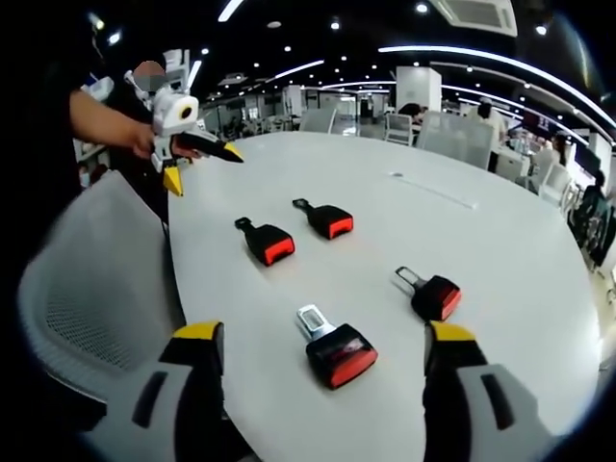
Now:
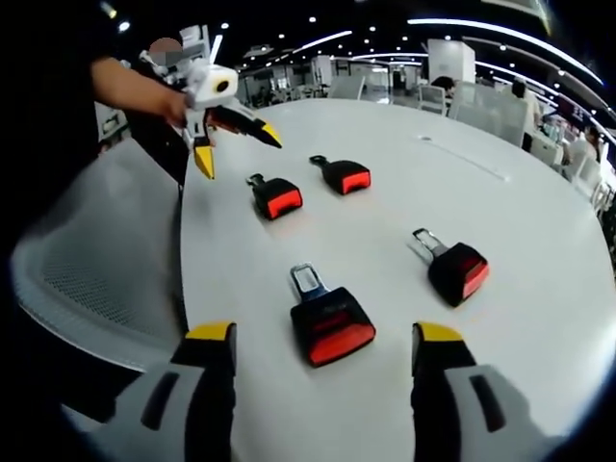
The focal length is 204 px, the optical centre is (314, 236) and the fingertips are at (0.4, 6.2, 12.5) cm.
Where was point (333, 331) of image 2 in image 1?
[344, 359]
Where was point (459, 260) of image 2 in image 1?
[436, 290]
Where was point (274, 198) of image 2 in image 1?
[270, 247]
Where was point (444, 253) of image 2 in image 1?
[423, 286]
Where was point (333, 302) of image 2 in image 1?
[340, 336]
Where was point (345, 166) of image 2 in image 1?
[329, 212]
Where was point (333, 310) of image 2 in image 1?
[342, 342]
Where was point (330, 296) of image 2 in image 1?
[336, 332]
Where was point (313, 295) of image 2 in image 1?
[321, 333]
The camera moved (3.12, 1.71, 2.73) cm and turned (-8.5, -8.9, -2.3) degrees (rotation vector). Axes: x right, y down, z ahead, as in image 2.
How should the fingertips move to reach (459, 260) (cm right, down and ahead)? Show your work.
Match in image 1: (436, 290)
Lens distortion: too large to triangulate
Estimated depth: about 13.9 cm
Right of the camera: about 12.2 cm
Down from the camera: about 2.0 cm
Offset = (right, down, depth) - fingertips = (12.2, 2.0, 13.9) - (0.4, 6.2, 12.5) = (11.8, -4.2, 1.4) cm
Is that point where the fingertips would close? no
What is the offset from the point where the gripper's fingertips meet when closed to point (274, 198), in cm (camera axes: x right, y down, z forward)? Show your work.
Match in image 1: (270, 247)
Lens distortion: small
Corrected for the turn = (270, 247) rotated by (8.5, 8.9, 2.3) degrees = (302, 216)
Shift in x = 302 - 274 = 28 px
Pixels from centre = 302 - 314 = -12 px
Depth = (focal length * move right - pixels from centre * move ahead) / shift = (204 * 3.12 - (-12) * 2.73) / 28 = (636.48 - (-32.76)) / 28 = 669.24 / 28 = 23.9 cm
Right of the camera = (x - centre x) * depth / focal length = (274 - 314) * 23.9 / 204 = -4.7 cm
Down from the camera = (y - centre y) * depth / focal length = (198 - 236) * 23.9 / 204 = -4.5 cm
Offset = (right, down, depth) - fingertips = (-4.7, -4.5, 23.9) - (0.4, 6.2, 12.5) = (-5.1, -10.7, 11.4) cm
Is that point where the fingertips would close? no
